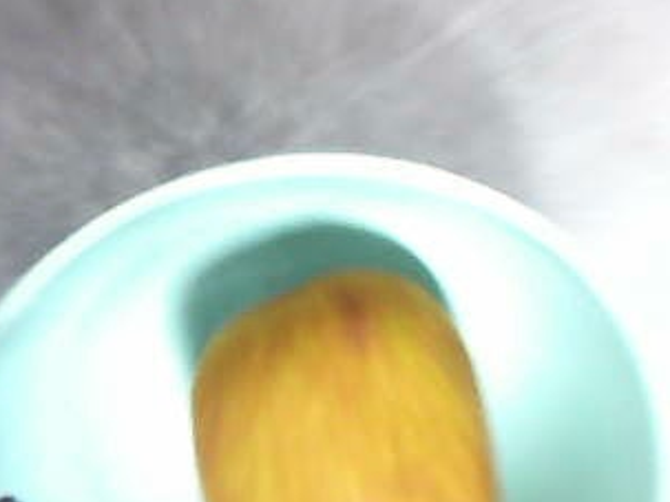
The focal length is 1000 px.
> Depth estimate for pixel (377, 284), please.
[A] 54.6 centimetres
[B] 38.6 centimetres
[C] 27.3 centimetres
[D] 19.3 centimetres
D
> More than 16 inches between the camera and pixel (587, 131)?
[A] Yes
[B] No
B
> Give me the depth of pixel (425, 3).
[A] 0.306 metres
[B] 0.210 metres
B
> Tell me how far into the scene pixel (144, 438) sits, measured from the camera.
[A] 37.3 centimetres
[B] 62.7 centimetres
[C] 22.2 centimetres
C
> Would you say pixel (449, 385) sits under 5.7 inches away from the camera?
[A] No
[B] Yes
A
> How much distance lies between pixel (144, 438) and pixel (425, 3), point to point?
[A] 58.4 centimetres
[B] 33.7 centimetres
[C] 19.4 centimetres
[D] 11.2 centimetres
D
